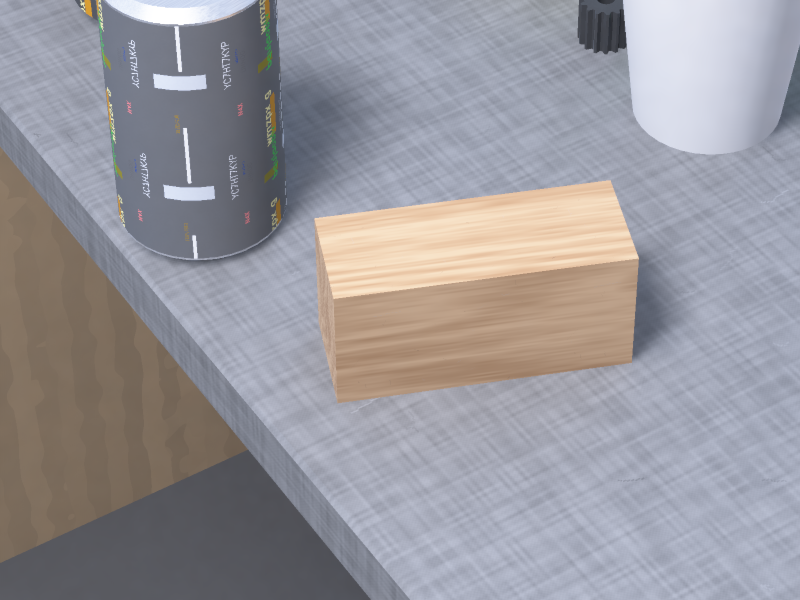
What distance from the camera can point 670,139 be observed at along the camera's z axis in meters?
1.096

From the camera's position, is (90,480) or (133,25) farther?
(90,480)

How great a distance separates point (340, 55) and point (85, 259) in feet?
2.893

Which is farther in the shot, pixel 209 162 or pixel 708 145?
pixel 708 145

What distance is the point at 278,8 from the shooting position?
1168 mm

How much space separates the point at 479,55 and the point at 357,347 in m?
0.209

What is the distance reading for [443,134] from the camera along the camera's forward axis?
1.106 m

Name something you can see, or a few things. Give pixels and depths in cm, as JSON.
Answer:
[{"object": "block", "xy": [475, 290], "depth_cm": 97.0}]

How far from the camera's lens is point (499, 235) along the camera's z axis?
38.72 inches

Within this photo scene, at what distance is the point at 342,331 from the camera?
972 mm

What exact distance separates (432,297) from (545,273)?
0.041 m

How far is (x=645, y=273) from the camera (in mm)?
1045

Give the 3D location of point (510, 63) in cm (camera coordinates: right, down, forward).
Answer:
(4.6, -9.9, 113.9)

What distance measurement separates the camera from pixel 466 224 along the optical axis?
98.8cm

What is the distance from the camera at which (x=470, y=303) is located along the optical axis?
3.196 feet

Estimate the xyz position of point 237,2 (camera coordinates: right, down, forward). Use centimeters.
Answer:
(-5.8, -10.6, 97.4)

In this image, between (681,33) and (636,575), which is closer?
(636,575)

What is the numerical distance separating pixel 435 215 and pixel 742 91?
15.3 cm
